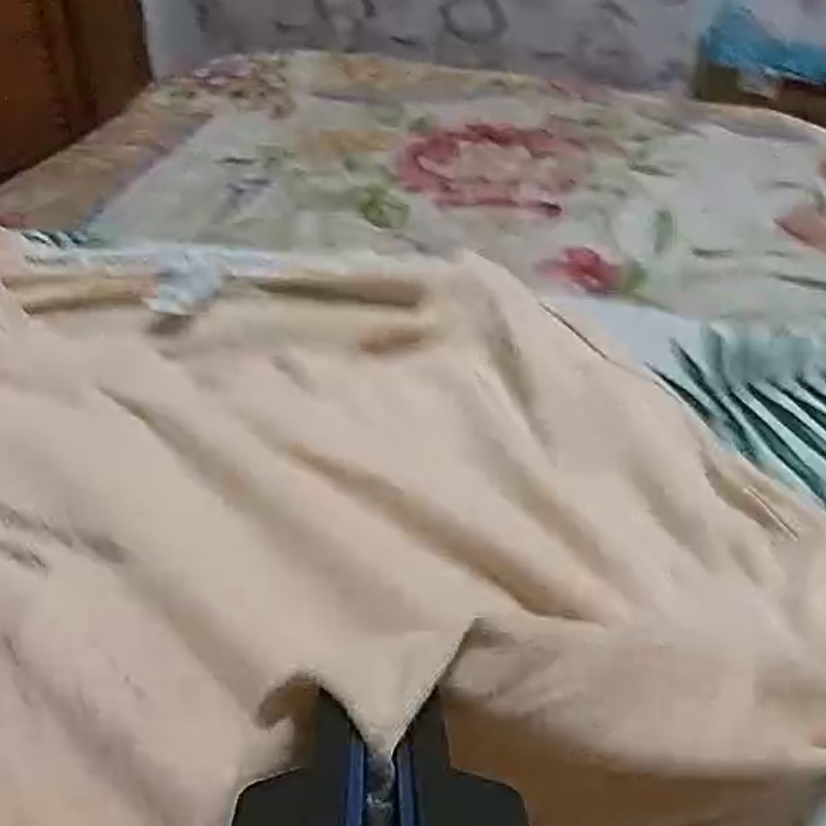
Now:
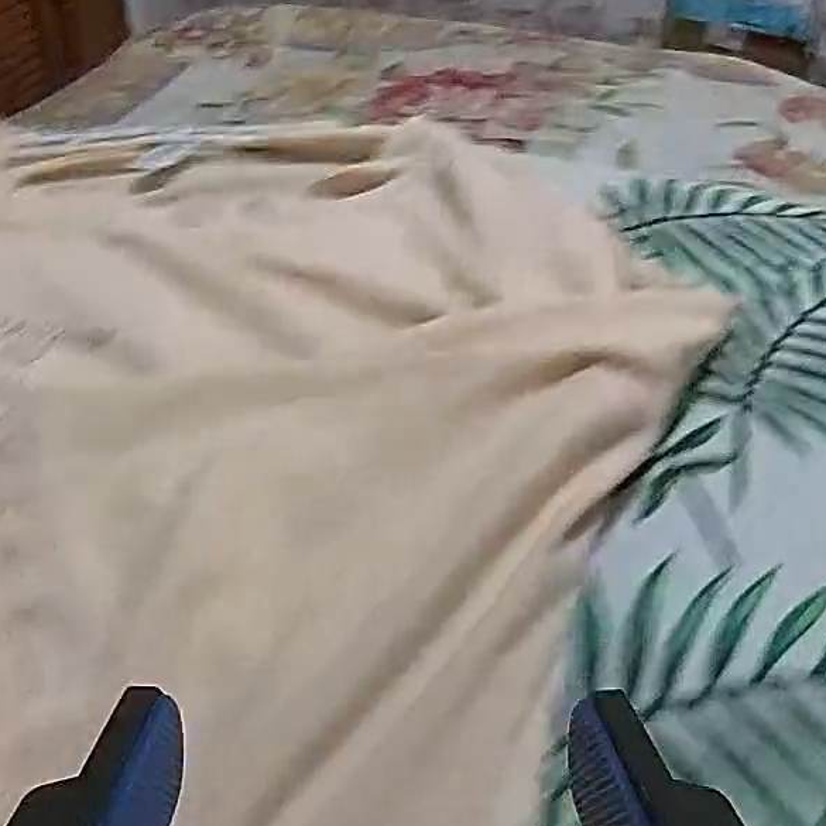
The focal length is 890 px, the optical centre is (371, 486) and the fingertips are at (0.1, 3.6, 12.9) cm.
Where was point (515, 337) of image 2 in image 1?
[612, 619]
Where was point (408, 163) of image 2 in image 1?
[457, 312]
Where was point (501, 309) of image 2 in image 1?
[588, 560]
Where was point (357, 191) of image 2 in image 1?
[401, 351]
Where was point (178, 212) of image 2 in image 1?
[201, 369]
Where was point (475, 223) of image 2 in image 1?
[539, 410]
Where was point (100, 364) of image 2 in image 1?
[119, 582]
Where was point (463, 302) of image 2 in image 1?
[535, 530]
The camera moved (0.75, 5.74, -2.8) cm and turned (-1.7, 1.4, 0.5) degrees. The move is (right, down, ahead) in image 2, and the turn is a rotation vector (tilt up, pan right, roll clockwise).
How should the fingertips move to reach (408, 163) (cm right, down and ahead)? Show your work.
Match in image 1: (457, 312)
Lens distortion: too large to triangulate
Estimated depth ≈ 31.9 cm
Right of the camera ≈ 1.4 cm
Down from the camera ≈ -12.2 cm
Offset = (right, down, depth) - fingertips = (1.4, -12.2, 31.9) - (0.1, 3.6, 12.9) = (1.3, -15.8, 19.0) cm
Between the fingers? no
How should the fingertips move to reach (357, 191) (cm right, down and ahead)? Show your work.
Match in image 1: (401, 351)
Lens distortion: too large to triangulate
Estimated depth ≈ 32.1 cm
Right of the camera ≈ -0.5 cm
Down from the camera ≈ -11.1 cm
Offset = (right, down, depth) - fingertips = (-0.5, -11.1, 32.1) - (0.1, 3.6, 12.9) = (-0.6, -14.7, 19.2) cm
Between the fingers? no
